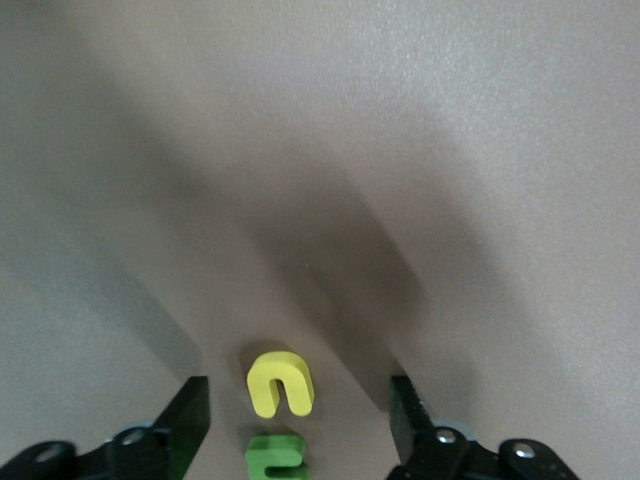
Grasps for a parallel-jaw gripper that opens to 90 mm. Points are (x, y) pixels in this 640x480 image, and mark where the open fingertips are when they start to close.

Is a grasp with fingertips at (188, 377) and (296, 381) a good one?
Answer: No

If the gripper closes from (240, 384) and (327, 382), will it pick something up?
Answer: Yes

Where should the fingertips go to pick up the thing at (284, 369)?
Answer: [[228, 383], [339, 380]]

